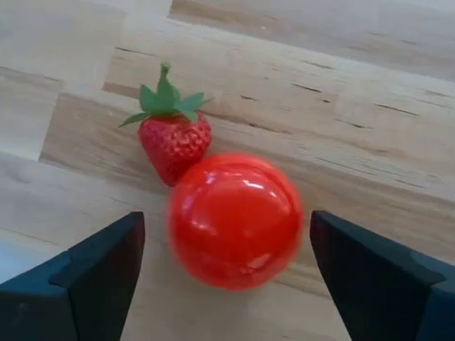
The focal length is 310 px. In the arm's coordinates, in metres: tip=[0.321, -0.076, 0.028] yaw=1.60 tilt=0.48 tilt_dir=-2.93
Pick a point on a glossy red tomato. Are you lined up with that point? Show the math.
Glossy red tomato: at (235, 221)
Where the gripper would land: (232, 223)
Error right in the image ≈ 0.002 m
Error up in the image ≈ 0.002 m
Image right, in the arm's axes = (cos(yaw), sin(yaw)) = (cos(1.60), sin(1.60)) = (-0.029, 1.000)
Image up, in the arm's axes = (-sin(yaw), cos(yaw)) = (-1.000, -0.029)
Move = error right × image right + error up × image up = 0.002 × (-0.029, 1.000) + 0.002 × (-1.000, -0.029) = (-0.002, 0.002) m
Target = tip + move = (0.321, -0.076) + (-0.002, 0.002) = (0.319, -0.074) m
Distance to move = √((-0.002)² + 0.002²) = 0.003 m
Lined up (within 0.02 m)? 0.003 < 0.02, so yes
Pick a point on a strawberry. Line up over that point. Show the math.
Strawberry: at (174, 142)
Where the gripper would land: (232, 223)
Error right in the image ≈ -0.022 m
Error up in the image ≈ 0.032 m
Image right, in the arm's axes = (cos(yaw), sin(yaw)) = (cos(1.60), sin(1.60)) = (-0.029, 1.000)
Image up, in the arm's axes = (-sin(yaw), cos(yaw)) = (-1.000, -0.029)
Move = error right × image right + error up × image up = -0.022 × (-0.029, 1.000) + 0.032 × (-1.000, -0.029) = (-0.031, -0.023) m
Target = tip + move = (0.321, -0.076) + (-0.031, -0.023) = (0.290, -0.099) m
Distance to move = √((-0.031)² + (-0.023)²) = 0.039 m
Lined up to begin with (within 0.02 m)? 0.039 ≥ 0.02, so no
